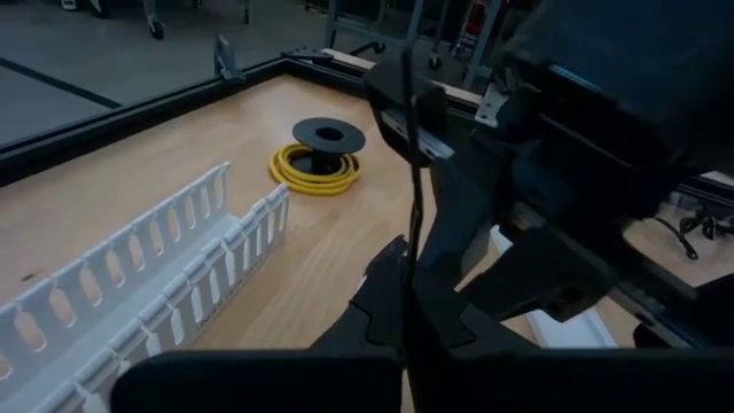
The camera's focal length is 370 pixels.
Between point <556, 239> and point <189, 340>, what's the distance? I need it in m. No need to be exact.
0.18 m.
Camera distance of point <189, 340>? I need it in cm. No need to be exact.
19 cm.
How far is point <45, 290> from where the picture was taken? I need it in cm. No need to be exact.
16 cm.
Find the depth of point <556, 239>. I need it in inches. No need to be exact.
5 in.
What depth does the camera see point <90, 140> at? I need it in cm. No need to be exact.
31 cm.
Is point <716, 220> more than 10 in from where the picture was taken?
Yep.
